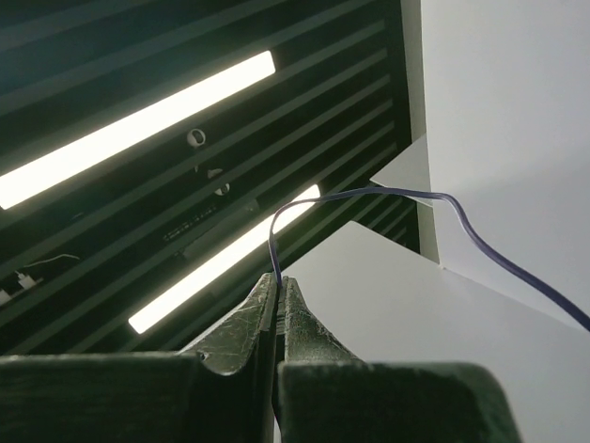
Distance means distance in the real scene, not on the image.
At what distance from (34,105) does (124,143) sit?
0.284 meters

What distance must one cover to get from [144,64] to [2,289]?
0.952 m

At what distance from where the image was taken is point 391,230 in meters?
2.675

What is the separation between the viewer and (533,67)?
430 mm

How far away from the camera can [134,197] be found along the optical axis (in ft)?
4.798

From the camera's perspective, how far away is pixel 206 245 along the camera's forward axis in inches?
69.69

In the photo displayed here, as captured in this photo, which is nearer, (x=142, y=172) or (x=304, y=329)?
(x=304, y=329)

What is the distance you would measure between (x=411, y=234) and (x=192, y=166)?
1.900m

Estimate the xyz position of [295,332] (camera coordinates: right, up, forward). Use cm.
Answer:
(0.0, -2.7, 8.8)

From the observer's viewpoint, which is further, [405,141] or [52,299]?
[405,141]

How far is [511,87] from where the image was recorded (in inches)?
18.22

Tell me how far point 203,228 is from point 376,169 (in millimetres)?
1184

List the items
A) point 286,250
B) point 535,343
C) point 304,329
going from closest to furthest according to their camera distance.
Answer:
1. point 304,329
2. point 535,343
3. point 286,250

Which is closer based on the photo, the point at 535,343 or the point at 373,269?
the point at 535,343

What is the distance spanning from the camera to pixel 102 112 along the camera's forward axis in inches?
50.51

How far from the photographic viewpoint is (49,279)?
1.396 meters

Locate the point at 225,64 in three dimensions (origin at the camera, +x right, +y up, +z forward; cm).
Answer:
(-28.1, 64.0, 149.7)

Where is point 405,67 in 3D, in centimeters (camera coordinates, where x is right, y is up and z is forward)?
(65.3, 91.0, 215.0)

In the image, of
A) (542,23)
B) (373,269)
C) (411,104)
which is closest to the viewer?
(542,23)

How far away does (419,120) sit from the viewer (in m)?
2.281

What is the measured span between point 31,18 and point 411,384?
1453 millimetres

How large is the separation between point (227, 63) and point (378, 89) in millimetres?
994

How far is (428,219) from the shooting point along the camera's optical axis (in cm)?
271.9
